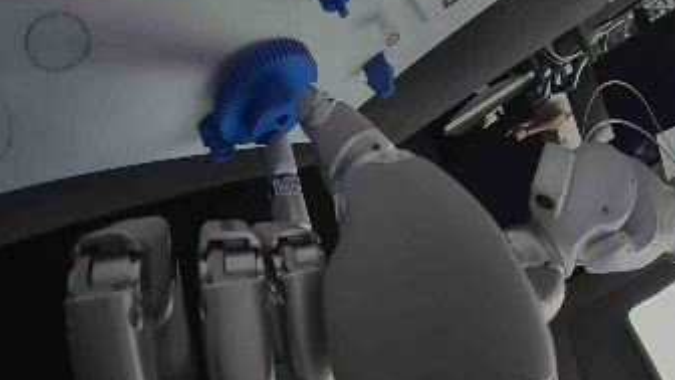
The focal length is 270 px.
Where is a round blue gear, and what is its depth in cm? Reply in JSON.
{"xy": [260, 95], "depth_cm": 13.3}
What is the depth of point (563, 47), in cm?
89.0
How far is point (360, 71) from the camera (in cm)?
20.5
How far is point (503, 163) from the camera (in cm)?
236.4
